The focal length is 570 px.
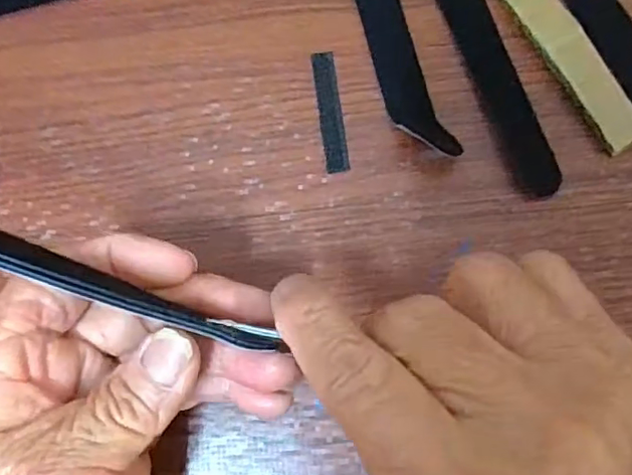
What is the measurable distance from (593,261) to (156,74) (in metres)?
0.205

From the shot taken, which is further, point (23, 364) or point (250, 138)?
point (250, 138)

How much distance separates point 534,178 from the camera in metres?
0.238

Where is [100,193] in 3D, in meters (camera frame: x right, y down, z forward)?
(-0.094, -0.019, 0.246)

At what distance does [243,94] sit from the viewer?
0.831ft

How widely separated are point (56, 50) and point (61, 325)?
14.8 centimetres

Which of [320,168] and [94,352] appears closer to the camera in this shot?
[94,352]

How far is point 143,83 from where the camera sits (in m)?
0.256

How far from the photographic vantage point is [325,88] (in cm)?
24.9

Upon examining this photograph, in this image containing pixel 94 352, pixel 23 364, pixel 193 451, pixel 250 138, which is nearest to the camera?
pixel 23 364

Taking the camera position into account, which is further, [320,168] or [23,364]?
[320,168]

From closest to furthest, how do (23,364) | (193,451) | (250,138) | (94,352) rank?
1. (23,364)
2. (94,352)
3. (193,451)
4. (250,138)

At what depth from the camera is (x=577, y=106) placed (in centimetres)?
24.1

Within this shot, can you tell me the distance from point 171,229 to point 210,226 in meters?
0.017

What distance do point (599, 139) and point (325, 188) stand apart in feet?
0.379

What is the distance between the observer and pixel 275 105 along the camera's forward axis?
0.251 metres

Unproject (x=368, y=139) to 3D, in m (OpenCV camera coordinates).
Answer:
(0.023, -0.042, 0.246)

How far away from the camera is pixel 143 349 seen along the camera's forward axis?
0.170 meters

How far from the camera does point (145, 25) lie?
0.858 feet

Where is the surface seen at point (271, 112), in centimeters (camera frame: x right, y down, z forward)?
(-2.0, -5.5, 25.1)

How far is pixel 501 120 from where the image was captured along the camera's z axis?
0.801ft

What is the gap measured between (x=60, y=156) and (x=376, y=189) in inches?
5.53

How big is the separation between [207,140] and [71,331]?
10.7 centimetres
